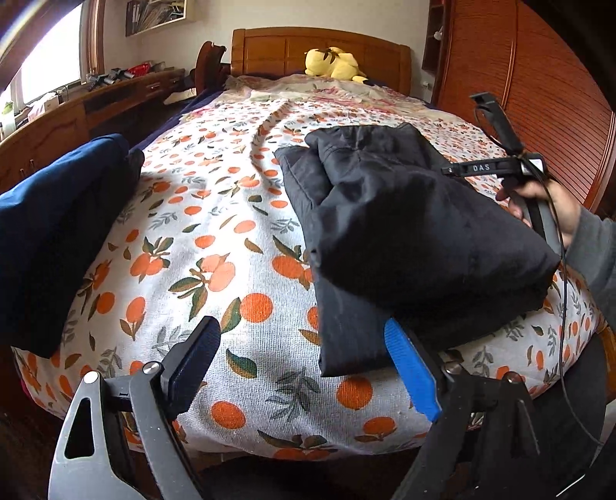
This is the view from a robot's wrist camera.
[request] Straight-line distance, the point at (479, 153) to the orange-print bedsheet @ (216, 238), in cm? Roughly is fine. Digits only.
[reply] 83
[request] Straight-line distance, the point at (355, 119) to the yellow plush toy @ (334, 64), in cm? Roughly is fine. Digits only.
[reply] 104
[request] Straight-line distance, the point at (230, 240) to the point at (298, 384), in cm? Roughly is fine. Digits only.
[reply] 13
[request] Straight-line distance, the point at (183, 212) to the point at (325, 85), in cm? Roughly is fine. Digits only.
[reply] 138
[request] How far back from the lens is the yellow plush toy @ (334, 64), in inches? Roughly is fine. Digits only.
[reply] 46
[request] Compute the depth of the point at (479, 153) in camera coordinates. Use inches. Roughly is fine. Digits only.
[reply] 22
